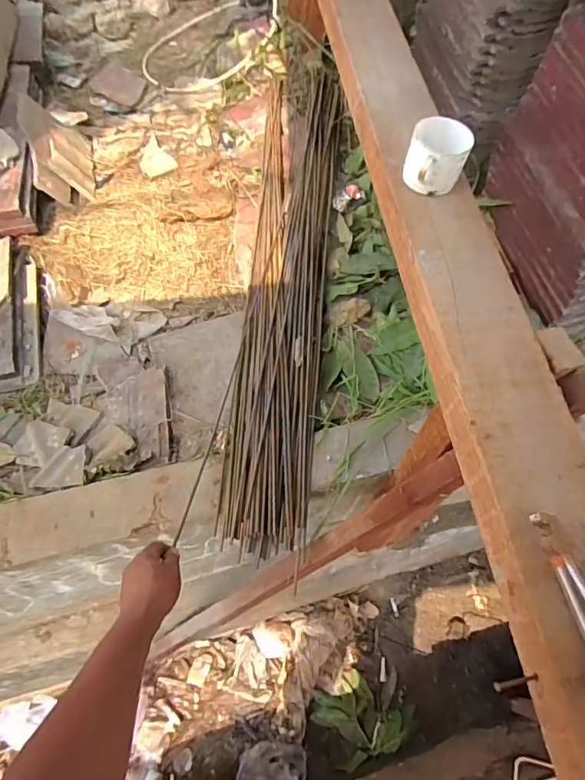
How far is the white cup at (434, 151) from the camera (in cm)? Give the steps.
Opposite edges: (450, 118), (424, 195)
Actual size ≈ 11.1 cm
Size in the image = √((450 − 424)² + (195 − 118)²) = 81 px
Focal length ≈ 490 px
Depth = focal length × actual size / size in the image = 490 × 11.1 / 81 = 67.1 cm
